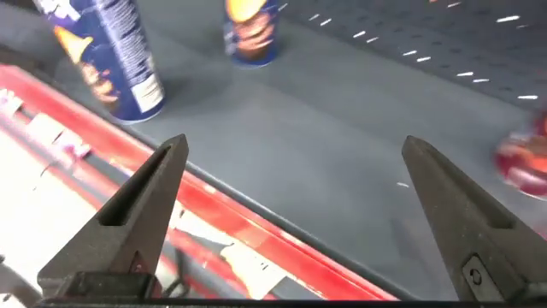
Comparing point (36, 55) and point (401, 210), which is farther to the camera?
point (36, 55)

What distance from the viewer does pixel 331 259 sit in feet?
0.720

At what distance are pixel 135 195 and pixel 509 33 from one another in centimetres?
40.3

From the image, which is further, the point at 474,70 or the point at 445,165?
the point at 474,70

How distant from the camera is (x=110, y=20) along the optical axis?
21.0 cm

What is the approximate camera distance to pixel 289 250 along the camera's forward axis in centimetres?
23.0

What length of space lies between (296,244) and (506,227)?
16.4cm

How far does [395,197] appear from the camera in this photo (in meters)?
0.259

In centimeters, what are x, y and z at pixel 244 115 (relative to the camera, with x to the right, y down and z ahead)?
(-2.9, -4.3, 31.0)

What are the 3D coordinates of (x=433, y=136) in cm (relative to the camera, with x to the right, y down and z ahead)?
(17.9, -2.0, 30.9)

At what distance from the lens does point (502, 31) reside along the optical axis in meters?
0.309

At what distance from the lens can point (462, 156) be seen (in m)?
0.295

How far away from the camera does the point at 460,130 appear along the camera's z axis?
318 millimetres

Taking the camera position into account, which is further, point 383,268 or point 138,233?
point 383,268

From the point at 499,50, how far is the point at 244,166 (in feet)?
1.060

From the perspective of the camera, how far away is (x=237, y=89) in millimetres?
335

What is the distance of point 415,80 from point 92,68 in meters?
0.367

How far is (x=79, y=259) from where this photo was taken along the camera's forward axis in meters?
0.066

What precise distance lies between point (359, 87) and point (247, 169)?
186mm

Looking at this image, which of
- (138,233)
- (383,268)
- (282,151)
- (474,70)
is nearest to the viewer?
(138,233)

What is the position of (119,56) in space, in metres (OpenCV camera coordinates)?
(-0.127, -0.082, 0.234)

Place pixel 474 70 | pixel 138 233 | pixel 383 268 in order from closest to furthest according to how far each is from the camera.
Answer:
pixel 138 233, pixel 383 268, pixel 474 70

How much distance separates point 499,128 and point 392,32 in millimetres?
174
